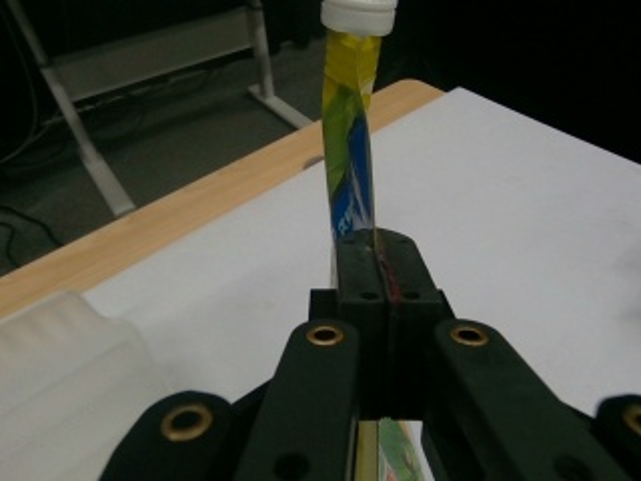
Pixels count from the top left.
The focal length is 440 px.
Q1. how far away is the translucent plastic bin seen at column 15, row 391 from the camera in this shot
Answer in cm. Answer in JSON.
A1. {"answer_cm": 26.6}

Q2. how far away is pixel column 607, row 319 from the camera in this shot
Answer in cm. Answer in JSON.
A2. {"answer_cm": 34.2}

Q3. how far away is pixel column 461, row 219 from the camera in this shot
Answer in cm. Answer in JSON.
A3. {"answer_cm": 42.6}

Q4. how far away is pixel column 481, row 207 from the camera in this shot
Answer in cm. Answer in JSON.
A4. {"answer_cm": 43.6}

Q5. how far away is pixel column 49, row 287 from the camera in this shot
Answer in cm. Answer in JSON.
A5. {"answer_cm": 41.5}

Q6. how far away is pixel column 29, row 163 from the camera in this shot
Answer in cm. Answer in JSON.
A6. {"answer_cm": 157.2}

